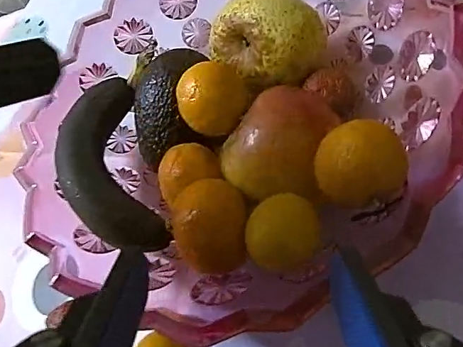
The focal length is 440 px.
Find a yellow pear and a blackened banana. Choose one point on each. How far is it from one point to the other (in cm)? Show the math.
Yellow pear: at (269, 28), depth ~ 23.5 cm
Blackened banana: at (89, 180), depth ~ 23.3 cm
Offset in the image plane ~ 13.1 cm
Depth offset = 23.5 - 23.3 = 0.2 cm
Distance = sqrt(offset in the image plane**2 + depth offset**2) = sqrt(13.1**2 + 0.2**2) = 13.1 cm
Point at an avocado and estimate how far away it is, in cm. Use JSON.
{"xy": [160, 99], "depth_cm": 25.7}
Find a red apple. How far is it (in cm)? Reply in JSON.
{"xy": [275, 146], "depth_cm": 20.0}
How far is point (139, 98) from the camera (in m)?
0.266
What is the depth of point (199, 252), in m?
0.193
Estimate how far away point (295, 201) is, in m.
0.186
